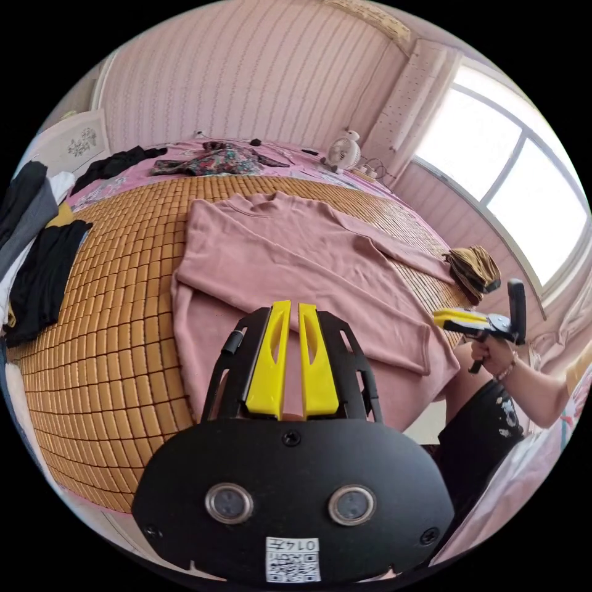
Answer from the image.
**Question:** What's the 3D distance the surface at (443,263) to the surface at (397,359) (metres)? Reply in plain English.
**Answer:** From the surface at (443,263) to the surface at (397,359) it is 0.811 meters.

**Question:** What's the spatial distance between the surface at (408,374) and the surface at (334,155) (metres)? Reply in plain English.
**Answer:** The distance separating the surface at (408,374) and the surface at (334,155) is roughly 1.601 meters.

**Question:** The surface at (202,385) from the surface at (447,239), distance (metres)? Reply in plain English.
**Answer:** In the real scene, the surface at (202,385) and the surface at (447,239) are separated by 2.462 meters, point to point.

**Question:** What distance separates the surface at (202,385) from the camera (metres)? Reply in plain English.
**Answer:** From the viewpoint of this photo, the surface at (202,385) is 0.216 meters away.

**Question:** For this image, determine the depth of the surface at (428,190). Use metres. Reply in plain English.
**Answer:** Looking through the camera, the surface at (428,190) is about 1.522 meters away.

